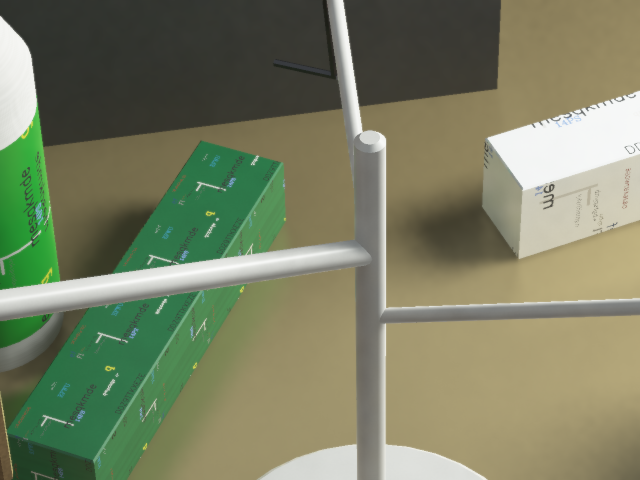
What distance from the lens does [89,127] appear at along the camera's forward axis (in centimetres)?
118.9

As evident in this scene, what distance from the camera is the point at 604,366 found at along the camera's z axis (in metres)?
1.083

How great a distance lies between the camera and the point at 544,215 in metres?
1.118

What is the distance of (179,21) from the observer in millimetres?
1153

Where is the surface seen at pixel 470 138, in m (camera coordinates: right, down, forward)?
(0.072, -0.049, 1.191)

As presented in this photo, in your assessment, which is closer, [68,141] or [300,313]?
[300,313]

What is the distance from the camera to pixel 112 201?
1164mm

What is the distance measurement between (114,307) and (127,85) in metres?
0.153

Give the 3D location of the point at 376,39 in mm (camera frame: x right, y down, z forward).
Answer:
(27, -96, 1181)

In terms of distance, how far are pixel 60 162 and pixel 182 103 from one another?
0.213 feet

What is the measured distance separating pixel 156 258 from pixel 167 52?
5.01 inches

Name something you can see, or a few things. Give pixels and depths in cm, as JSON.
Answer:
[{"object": "box", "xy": [150, 338], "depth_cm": 104.7}]

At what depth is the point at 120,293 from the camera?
786mm

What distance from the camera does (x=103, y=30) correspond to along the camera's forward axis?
1.149 meters

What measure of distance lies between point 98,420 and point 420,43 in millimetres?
279

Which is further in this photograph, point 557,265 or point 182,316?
point 557,265

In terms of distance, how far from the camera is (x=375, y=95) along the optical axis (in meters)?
1.206

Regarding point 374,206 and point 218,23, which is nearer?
point 374,206
